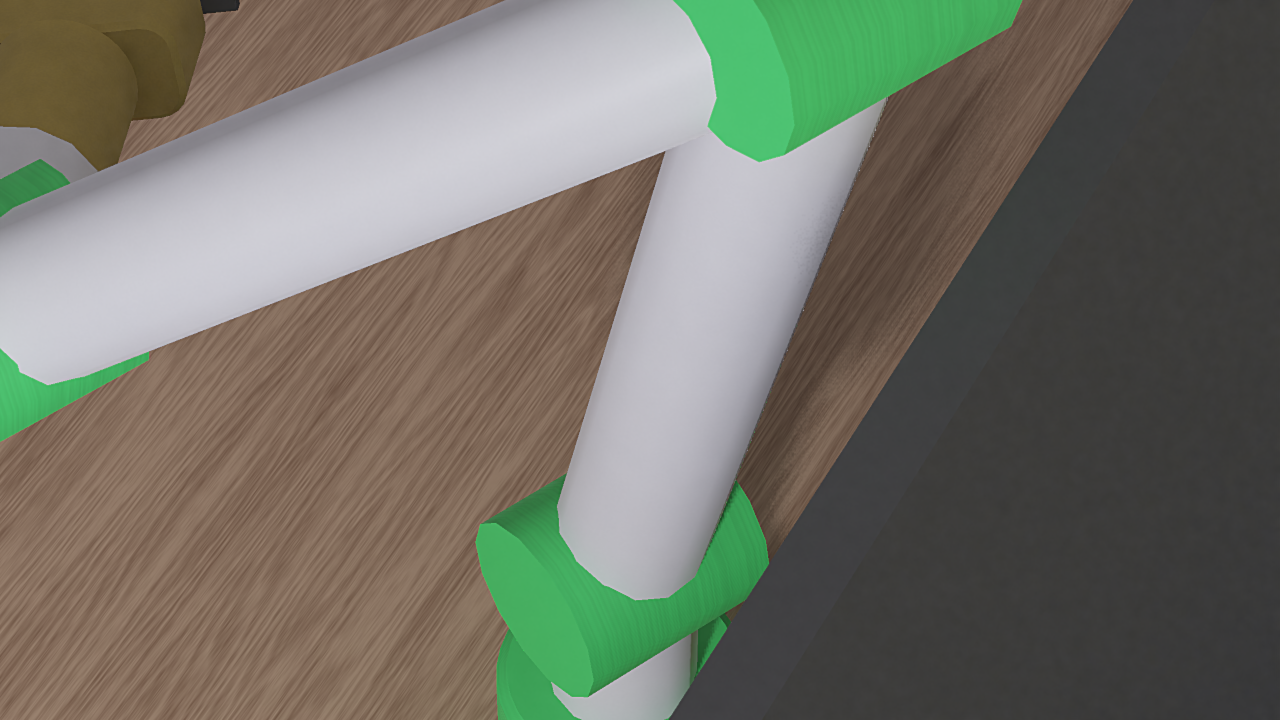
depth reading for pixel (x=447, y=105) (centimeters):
106
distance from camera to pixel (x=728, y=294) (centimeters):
113
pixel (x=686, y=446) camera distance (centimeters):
123
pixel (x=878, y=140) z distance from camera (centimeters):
163
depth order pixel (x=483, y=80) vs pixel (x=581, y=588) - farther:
pixel (x=581, y=588)
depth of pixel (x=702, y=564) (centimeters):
135
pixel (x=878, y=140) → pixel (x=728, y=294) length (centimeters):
50
